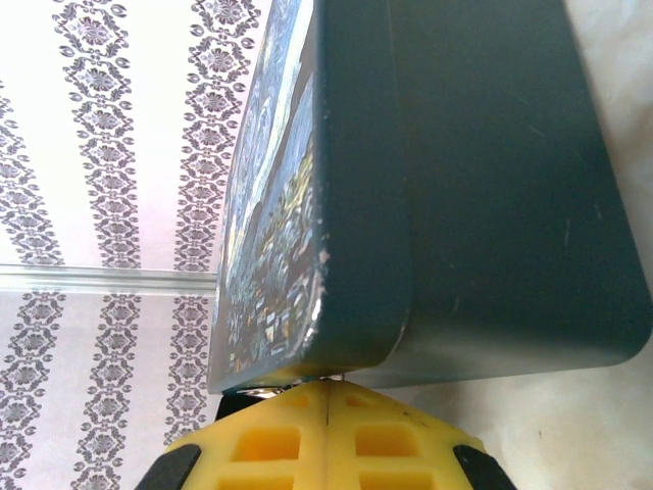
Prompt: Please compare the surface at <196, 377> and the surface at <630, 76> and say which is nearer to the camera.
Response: The surface at <630, 76>.

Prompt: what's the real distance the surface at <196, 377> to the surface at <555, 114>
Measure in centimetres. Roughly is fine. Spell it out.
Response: Eighty centimetres.

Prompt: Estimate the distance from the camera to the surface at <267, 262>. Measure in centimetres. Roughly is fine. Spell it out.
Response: Eight centimetres.

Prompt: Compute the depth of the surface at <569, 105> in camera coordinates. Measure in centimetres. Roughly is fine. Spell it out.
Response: Nine centimetres.

